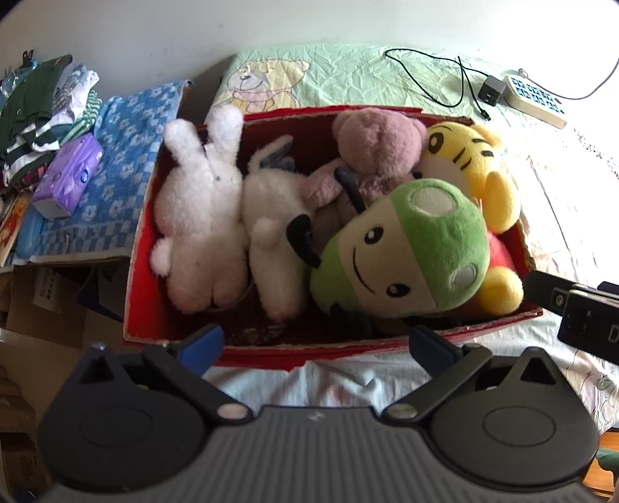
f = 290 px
1. Judging by the image, how wide do you think the green plush at <416, 254> is? Roughly is fine.
0.07 m
2. Which is at a greater distance from the camera, the white rabbit plush at <200, 259> or the green plush at <416, 254>?
The white rabbit plush
